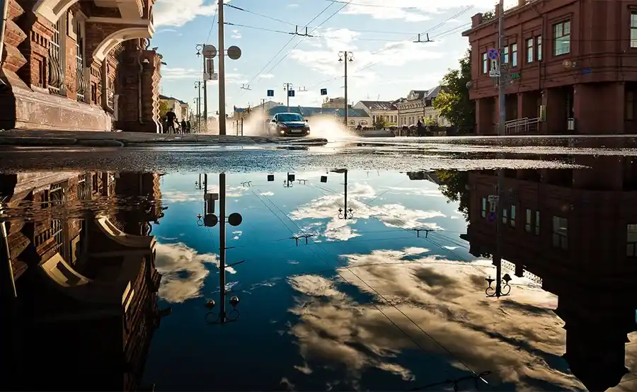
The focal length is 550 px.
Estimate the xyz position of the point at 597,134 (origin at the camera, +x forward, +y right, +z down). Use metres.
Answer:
(33.28, 16.84, -3.69)

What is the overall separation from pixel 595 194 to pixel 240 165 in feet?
13.9

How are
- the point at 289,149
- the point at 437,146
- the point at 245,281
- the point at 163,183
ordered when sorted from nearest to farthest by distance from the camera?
the point at 245,281 → the point at 163,183 → the point at 289,149 → the point at 437,146

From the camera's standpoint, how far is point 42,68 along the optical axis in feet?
40.2

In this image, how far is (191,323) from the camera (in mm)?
1396

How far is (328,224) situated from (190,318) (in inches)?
60.9

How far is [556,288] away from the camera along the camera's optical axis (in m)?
1.71

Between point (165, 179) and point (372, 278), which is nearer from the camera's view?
point (372, 278)

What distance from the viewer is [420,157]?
30.0ft

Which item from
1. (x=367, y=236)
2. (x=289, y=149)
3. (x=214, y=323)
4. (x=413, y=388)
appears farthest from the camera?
(x=289, y=149)

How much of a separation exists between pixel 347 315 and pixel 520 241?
128 cm

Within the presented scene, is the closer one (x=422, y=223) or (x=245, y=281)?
(x=245, y=281)

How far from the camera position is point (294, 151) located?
1088 centimetres

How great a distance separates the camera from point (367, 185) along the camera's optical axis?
197 inches

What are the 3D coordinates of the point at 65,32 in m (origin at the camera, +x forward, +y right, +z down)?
(15.41, -7.06, -4.55)

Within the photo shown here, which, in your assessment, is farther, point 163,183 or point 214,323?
point 163,183

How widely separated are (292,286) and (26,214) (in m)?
2.00

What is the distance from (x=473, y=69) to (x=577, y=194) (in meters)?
48.8

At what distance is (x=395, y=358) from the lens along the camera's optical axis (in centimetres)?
121

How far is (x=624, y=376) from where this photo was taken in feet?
3.69

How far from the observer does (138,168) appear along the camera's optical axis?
6184 millimetres

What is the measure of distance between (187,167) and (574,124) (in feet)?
114

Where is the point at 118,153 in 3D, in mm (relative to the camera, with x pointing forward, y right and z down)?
(8812, -3192, -672)
